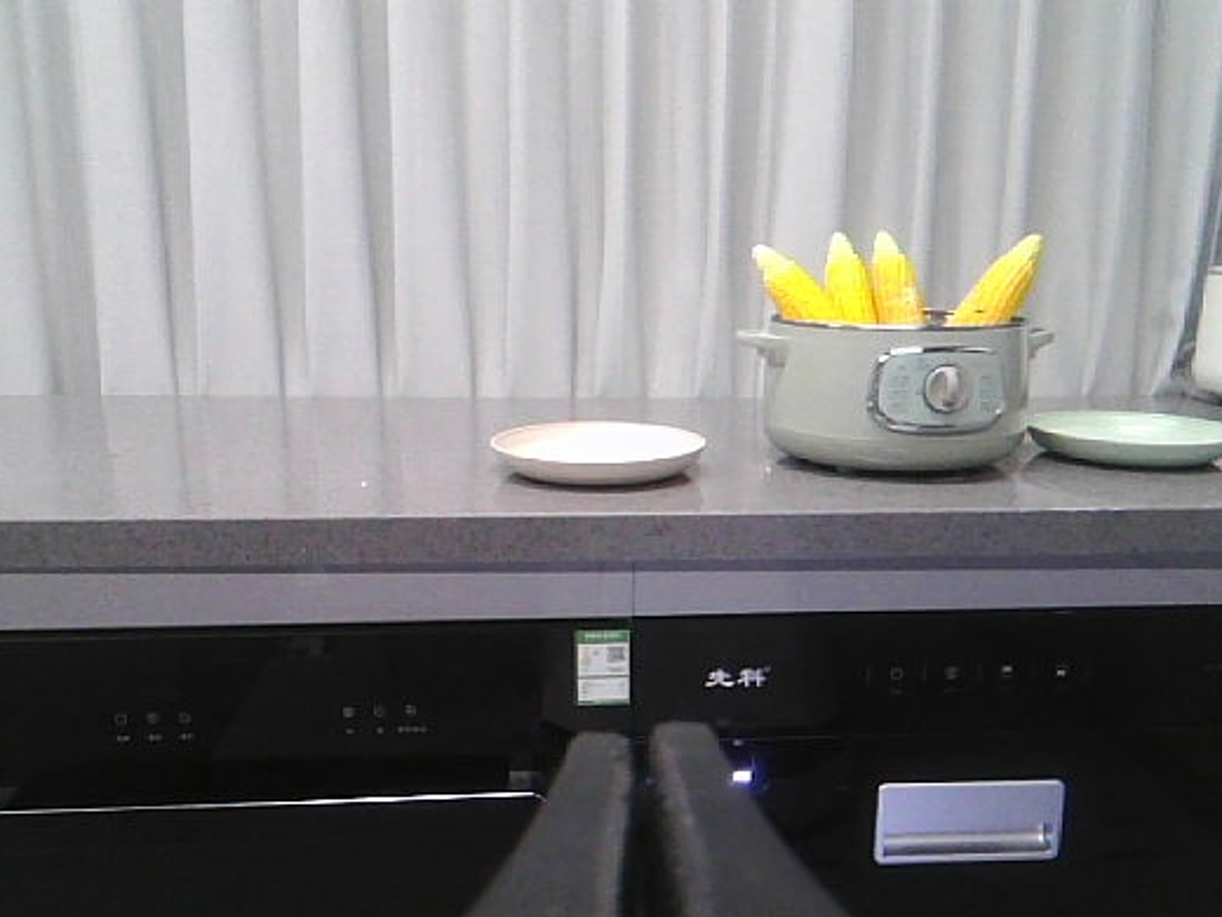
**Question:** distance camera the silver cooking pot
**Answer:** Looks like 0.981 m.

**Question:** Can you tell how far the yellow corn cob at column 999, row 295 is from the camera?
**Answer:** Close to 1.073 m.

